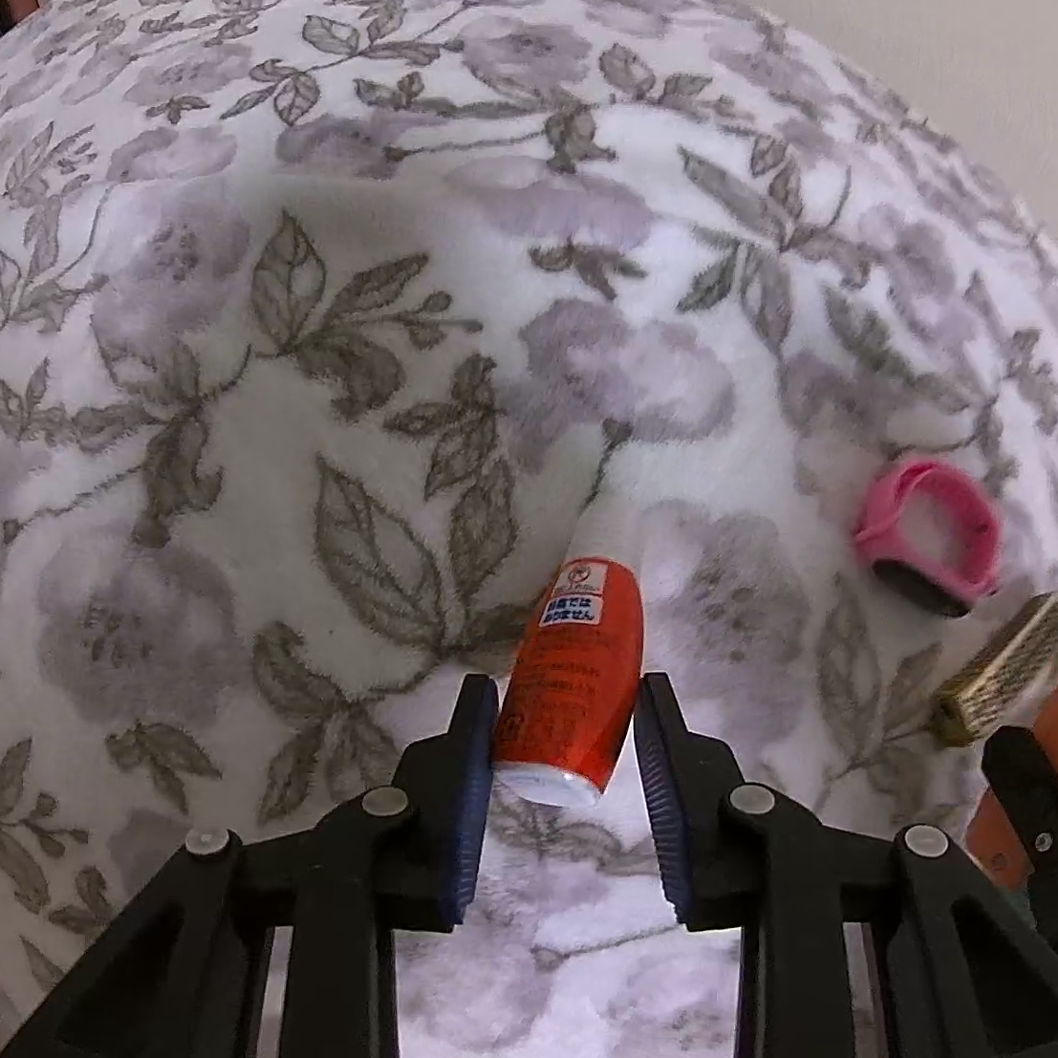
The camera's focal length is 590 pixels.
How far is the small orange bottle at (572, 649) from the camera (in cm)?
11.8
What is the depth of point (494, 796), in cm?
13.8
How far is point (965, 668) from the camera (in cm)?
16.7
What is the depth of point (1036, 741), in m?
0.117
